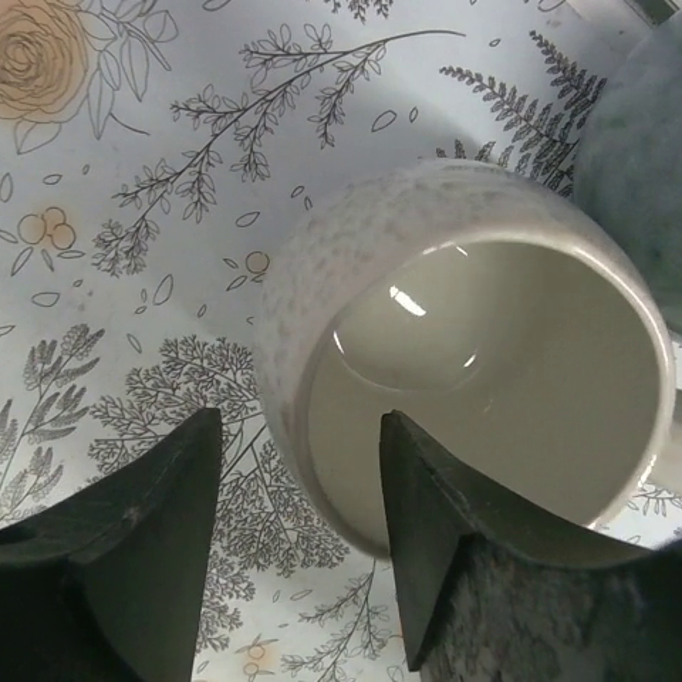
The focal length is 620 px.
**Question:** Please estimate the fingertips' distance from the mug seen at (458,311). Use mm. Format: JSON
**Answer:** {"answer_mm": 72}

